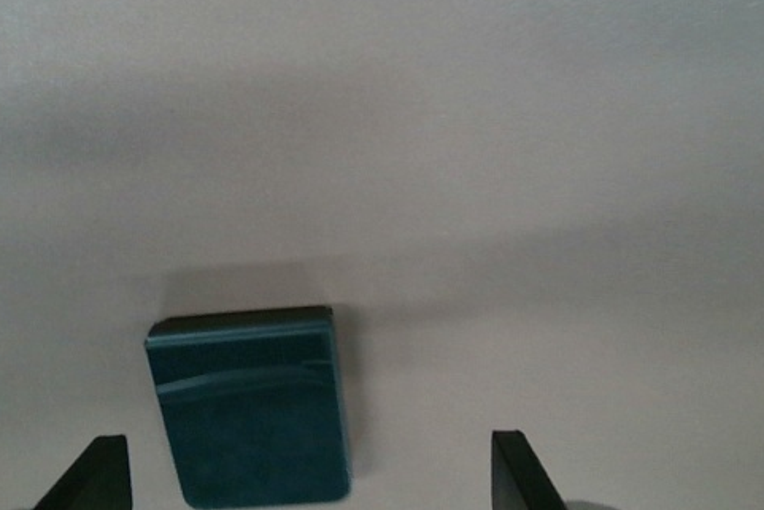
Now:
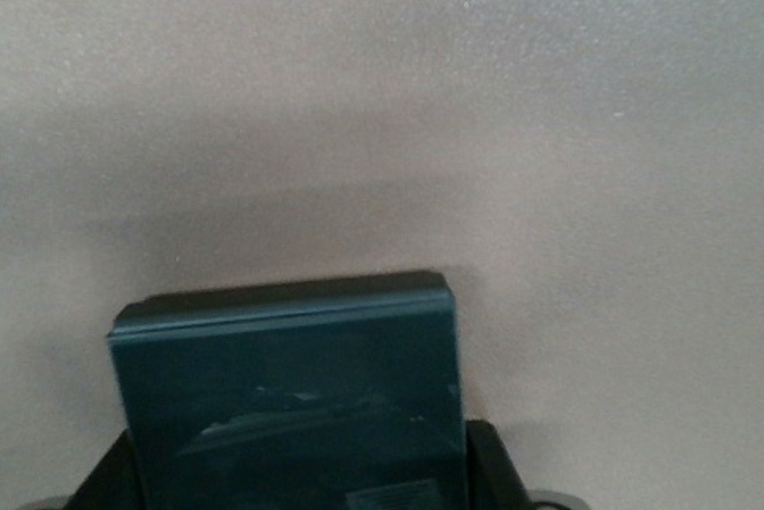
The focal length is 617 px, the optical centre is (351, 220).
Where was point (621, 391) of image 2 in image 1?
[446, 381]
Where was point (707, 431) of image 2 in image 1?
[496, 406]
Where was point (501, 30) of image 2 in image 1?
[376, 186]
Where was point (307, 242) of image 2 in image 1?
[268, 290]
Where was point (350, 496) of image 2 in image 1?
[285, 429]
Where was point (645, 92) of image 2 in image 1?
[456, 221]
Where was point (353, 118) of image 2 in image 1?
[295, 227]
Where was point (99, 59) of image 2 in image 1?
[157, 189]
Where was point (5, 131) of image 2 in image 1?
[103, 223]
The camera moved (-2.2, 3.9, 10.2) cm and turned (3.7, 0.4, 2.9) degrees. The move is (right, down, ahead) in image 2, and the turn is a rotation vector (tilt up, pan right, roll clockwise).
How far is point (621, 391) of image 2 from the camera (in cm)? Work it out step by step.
Same point in image 1: (446, 381)
Lens distortion: small
Without the rotation = (446, 381) rotated by (-3.7, -0.4, -2.9) degrees = (453, 419)
Parallax in x = 453 − 621 = -168 px
Pixels from centre = 453 − 351 = 102 px
Depth = (focal length × move right − pixels from centre × move ahead) ÷ parallax = (617 × (-2.2) − 102 × 10.2) ÷ (-168) = (-1357.4 − 1040.4) ÷ (-168) = -2397.8 ÷ (-168) = 14.3 cm
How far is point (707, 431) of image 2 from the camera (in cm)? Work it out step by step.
Same point in image 1: (496, 406)
Lens distortion: small
Without the rotation = (496, 406) rotated by (-3.7, -0.4, -2.9) degrees = (505, 442)
Parallax in x = 505 − 707 = -202 px
Pixels from centre = 505 − 351 = 154 px
Depth = (focal length × move right − pixels from centre × move ahead) ÷ parallax = (617 × (-2.2) − 154 × 10.2) ÷ (-202) = (-1357.4 − 1570.8) ÷ (-202) = -2928.2 ÷ (-202) = 14.5 cm
